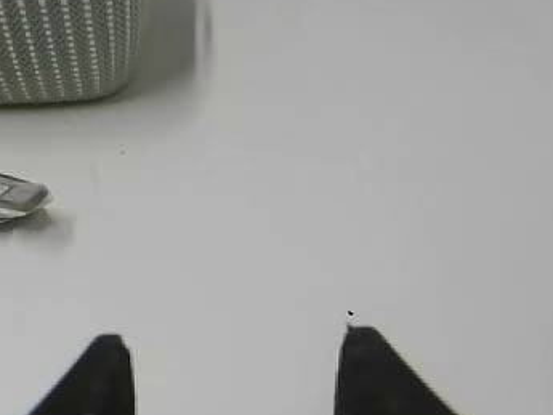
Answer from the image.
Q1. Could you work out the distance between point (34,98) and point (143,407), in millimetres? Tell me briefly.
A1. My estimate is 204mm.

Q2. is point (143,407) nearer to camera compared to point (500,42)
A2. Yes.

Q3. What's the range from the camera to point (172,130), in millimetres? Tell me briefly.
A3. It's 457mm away.

